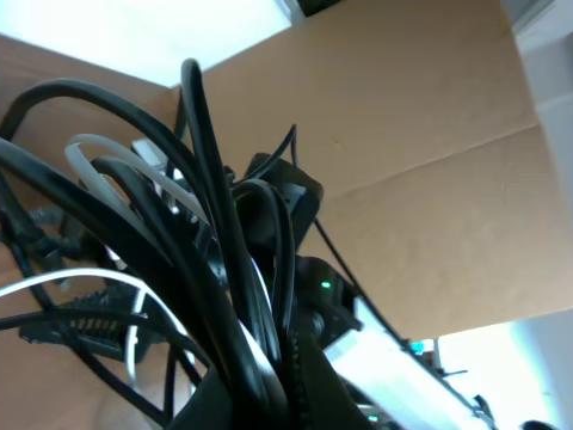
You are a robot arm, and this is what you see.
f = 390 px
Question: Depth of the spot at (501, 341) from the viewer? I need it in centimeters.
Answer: 296.6 centimeters

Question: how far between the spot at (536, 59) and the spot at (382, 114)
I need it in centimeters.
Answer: 251.7 centimeters

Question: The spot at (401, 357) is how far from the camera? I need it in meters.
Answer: 0.352 meters

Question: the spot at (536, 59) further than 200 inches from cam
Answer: No

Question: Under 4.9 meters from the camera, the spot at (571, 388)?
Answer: Yes

